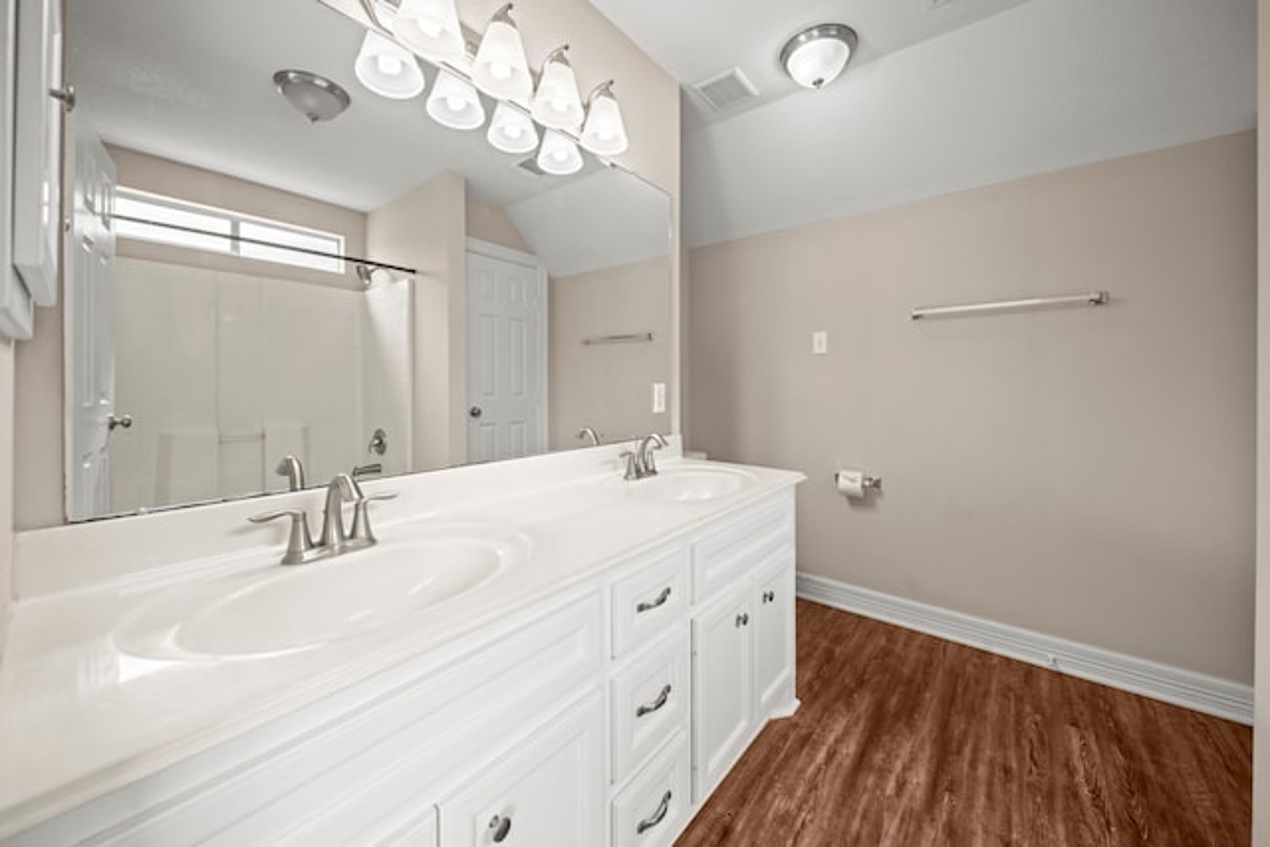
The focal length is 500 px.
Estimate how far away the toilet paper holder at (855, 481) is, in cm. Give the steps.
Opposite edges: (835, 481), (881, 481)
True size ≈ 22.8 cm
Size in the image = 881 - 835 = 46 px
Depth = focal length × true size / size in the image = 500 × 22.8 / 46 = 247.8 cm
